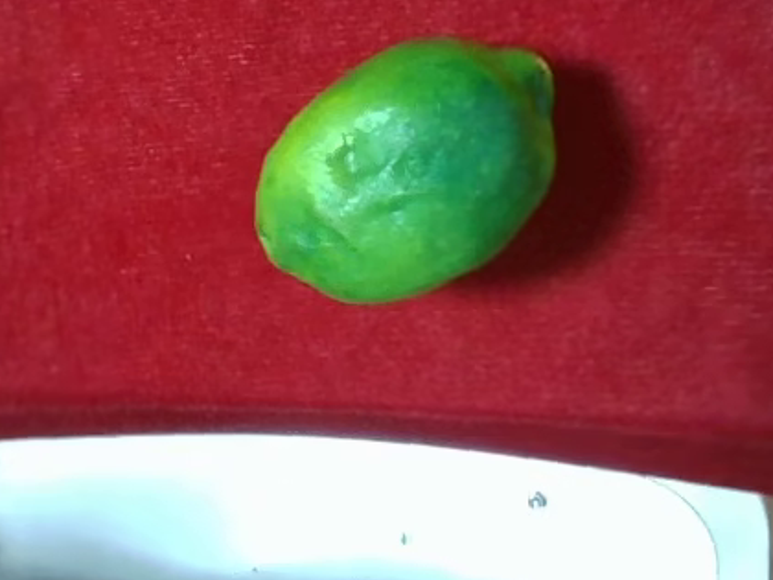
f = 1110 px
Operator: Find the distance between the fruit at (407, 175) and the camera. (in m)
Robot: It's roughly 0.265 m from the lens.
Operator: Right or left: which way to slide the gripper toward the fruit at (407, 175)?
Robot: Going by the photo, right.
